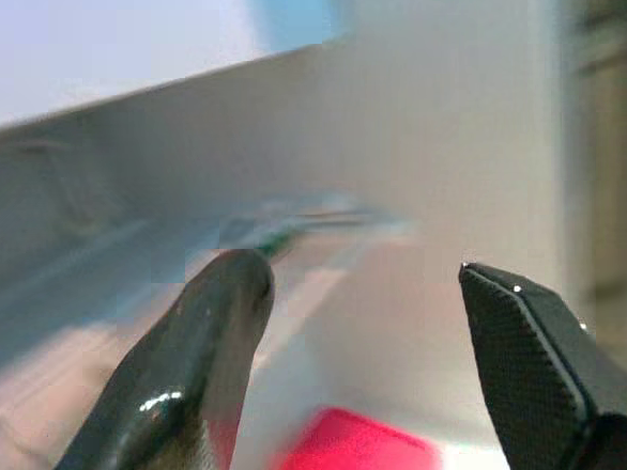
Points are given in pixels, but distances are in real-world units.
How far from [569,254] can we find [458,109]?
0.09 m

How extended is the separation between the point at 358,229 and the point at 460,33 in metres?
0.11

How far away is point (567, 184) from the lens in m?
0.20

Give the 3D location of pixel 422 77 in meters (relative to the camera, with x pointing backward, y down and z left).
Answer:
(-0.211, -0.077, -0.053)

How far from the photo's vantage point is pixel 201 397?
61 mm

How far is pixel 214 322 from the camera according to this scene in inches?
2.73

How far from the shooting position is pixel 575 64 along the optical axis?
0.600 feet

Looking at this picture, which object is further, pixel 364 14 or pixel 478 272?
pixel 364 14

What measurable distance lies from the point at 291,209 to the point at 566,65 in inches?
6.70

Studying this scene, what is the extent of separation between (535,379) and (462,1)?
0.577 ft

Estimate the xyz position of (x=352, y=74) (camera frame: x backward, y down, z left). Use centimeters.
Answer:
(-22.6, -8.4, -2.0)

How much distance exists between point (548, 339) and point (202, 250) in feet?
0.78

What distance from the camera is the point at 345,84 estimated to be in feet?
0.76

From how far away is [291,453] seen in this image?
26.0 centimetres

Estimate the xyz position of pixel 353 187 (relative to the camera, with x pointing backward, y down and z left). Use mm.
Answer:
(-257, -28, -24)

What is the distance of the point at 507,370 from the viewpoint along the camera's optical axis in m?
0.08

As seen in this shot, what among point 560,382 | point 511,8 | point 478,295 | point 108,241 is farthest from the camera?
point 108,241

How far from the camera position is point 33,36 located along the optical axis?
94mm

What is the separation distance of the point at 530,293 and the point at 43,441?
0.19 metres

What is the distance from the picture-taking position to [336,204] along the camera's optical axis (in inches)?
10.53

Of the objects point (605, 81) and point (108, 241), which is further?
point (108, 241)

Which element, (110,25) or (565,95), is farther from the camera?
(565,95)

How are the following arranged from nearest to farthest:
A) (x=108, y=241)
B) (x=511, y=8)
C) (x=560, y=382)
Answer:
1. (x=560, y=382)
2. (x=511, y=8)
3. (x=108, y=241)
